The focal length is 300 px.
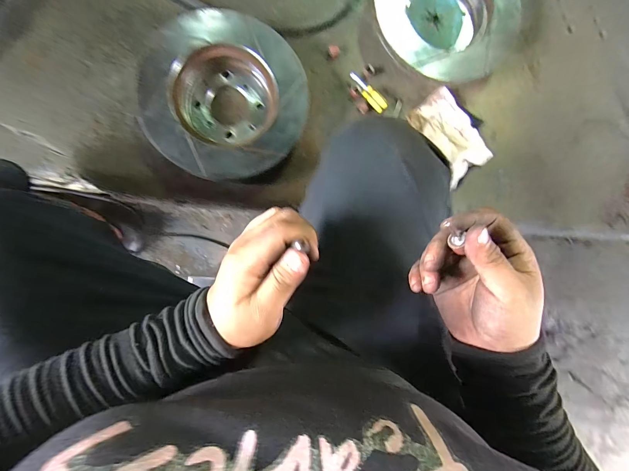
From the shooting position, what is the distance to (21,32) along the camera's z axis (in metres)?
0.465

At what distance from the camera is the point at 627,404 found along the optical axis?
33.86 inches

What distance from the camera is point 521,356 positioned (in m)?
0.223

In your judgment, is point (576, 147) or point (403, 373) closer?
point (403, 373)

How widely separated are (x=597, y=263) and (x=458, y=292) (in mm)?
921

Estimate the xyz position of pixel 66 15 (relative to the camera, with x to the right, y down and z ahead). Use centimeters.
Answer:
(-39.0, -34.7, 47.4)

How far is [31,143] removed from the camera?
471 millimetres

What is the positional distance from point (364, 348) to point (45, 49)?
2.110 feet

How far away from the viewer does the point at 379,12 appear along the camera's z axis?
51.3cm

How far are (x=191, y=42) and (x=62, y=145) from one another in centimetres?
26.1

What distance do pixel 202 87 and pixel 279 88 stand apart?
13.0cm

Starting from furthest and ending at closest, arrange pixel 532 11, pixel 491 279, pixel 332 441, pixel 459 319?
pixel 532 11
pixel 459 319
pixel 491 279
pixel 332 441

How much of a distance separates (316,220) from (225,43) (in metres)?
0.355

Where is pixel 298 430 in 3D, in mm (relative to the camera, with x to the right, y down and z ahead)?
(-8, 97, 149)

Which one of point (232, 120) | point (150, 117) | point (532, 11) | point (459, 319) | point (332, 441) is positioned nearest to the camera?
point (332, 441)

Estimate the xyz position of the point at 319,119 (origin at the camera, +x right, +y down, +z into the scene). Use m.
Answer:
(0.008, -0.203, 0.524)

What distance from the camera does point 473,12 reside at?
0.531 metres

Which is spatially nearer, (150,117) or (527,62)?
(150,117)

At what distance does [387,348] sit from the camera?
284mm

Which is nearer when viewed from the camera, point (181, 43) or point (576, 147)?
point (181, 43)

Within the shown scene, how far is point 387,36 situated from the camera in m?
0.527

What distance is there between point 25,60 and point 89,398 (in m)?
0.551

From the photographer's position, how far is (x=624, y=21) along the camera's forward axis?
23.30 inches
